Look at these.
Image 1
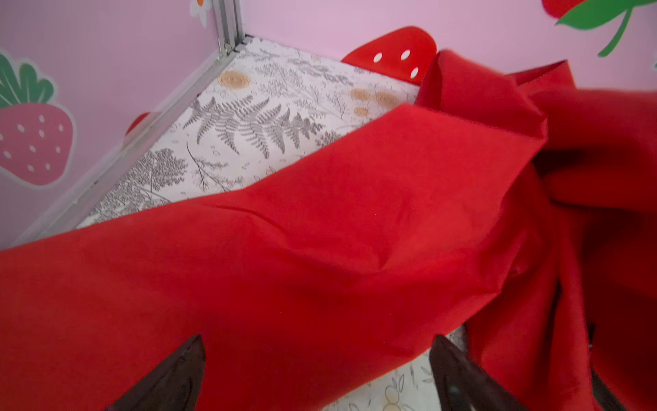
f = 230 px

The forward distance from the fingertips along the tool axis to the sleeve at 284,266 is 67 millimeters.
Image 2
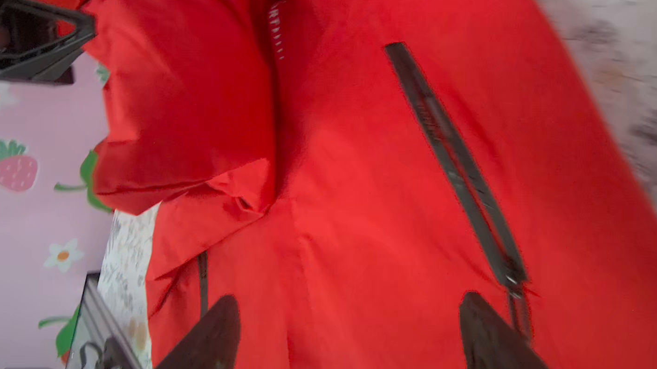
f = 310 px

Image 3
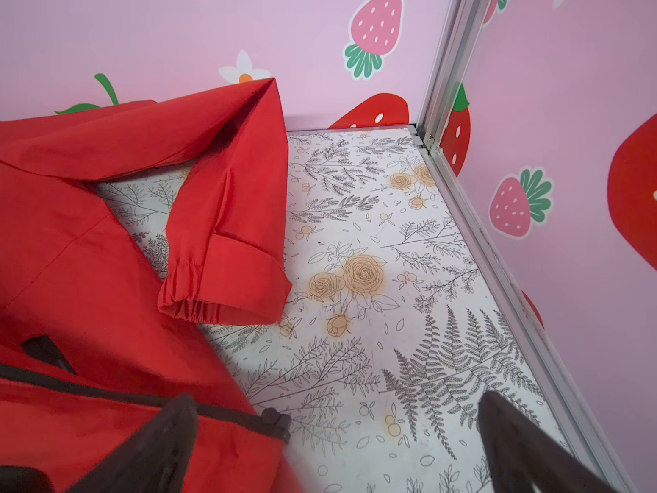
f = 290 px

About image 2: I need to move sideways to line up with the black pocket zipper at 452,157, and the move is 63 millimeters right.
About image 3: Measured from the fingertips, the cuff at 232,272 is 145 millimeters away.
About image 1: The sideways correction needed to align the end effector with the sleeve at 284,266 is 27 millimeters left.
